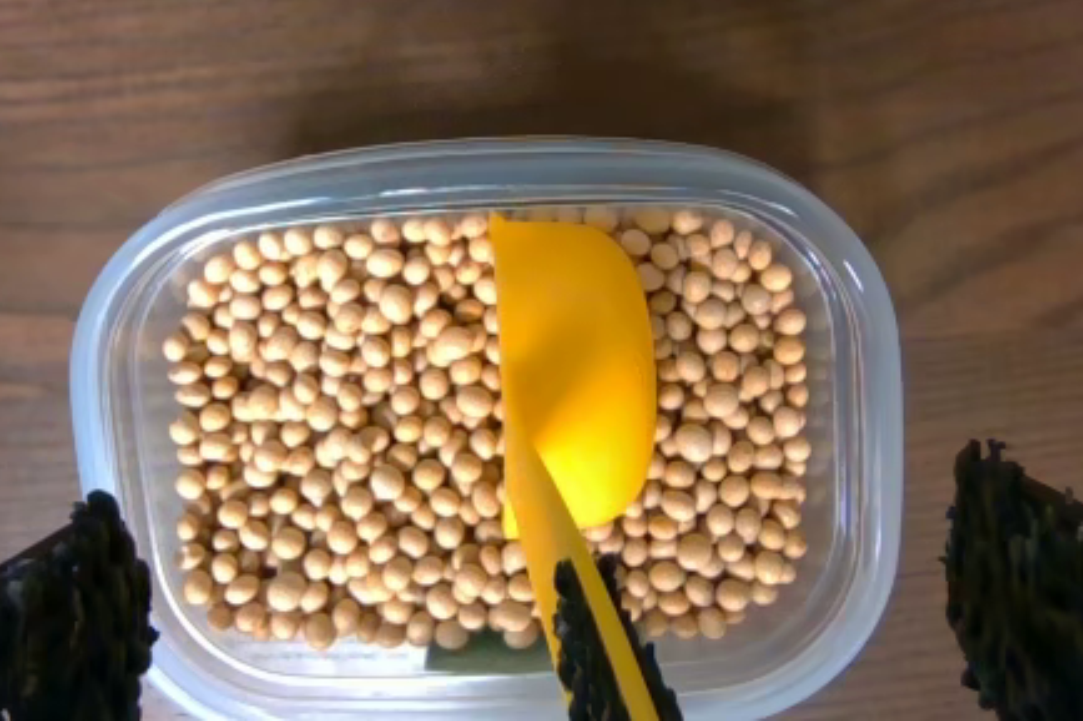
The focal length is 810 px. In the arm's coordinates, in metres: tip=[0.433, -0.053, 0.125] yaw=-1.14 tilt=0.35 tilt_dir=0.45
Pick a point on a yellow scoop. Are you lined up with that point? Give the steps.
Yellow scoop: pixel (572, 308)
Going straight down, the gripper lands at: (521, 452)
Gap right in the picture ≈ 0.009 m
Gap up in the picture ≈ 0.024 m
Picture right, in the arm's axes = (cos(yaw), sin(yaw)) = (cos(-1.14), sin(-1.14)) = (0.418, -0.909)
Picture up, in the arm's axes = (-sin(yaw), cos(yaw)) = (0.909, 0.418)
Move = gap right × picture right + gap up × picture up = 0.009 × (0.418, -0.909) + 0.024 × (0.909, 0.418) = (0.026, 0.002) m
New position = tip + move = (0.433, -0.053) + (0.026, 0.002) = (0.459, -0.051) m
Length of the move = √(0.026² + 0.002²) = 0.026 m
Lined up (within 0.02 m)? 0.026 ≥ 0.02, so no
